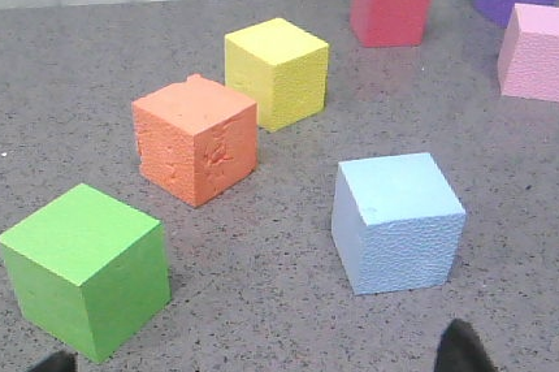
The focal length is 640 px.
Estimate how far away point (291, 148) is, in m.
0.507
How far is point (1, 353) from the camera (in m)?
0.353
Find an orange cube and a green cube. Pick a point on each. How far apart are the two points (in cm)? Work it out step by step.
Orange cube: pixel (195, 126), depth ≈ 41.5 cm
Green cube: pixel (86, 265), depth ≈ 31.6 cm
Difference in the image plane ≈ 9.9 cm
Depth difference = 41.5 - 31.6 = 9.9 cm
Straight-line distance = sqrt(difference in the image plane^2 + depth difference^2) = sqrt(9.9^2 + 9.9^2) = 14.0 cm
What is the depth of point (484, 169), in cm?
49.2
